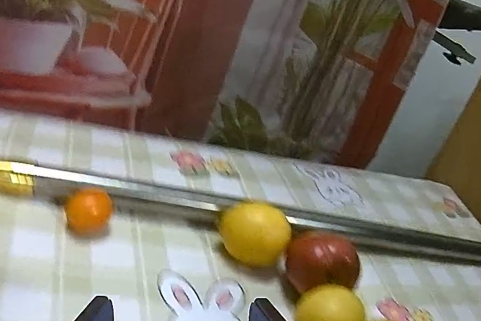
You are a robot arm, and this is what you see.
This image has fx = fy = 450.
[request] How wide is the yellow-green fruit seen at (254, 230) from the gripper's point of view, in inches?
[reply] 2.4 inches
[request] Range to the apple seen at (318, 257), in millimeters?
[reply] Maybe 353 millimeters.
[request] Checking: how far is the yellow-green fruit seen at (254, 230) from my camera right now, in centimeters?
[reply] Looks like 37.2 centimeters.
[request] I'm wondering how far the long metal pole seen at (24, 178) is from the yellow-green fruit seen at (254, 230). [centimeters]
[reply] Looks like 20.0 centimeters.
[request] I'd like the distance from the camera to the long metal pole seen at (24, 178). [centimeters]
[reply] 36.9 centimeters.
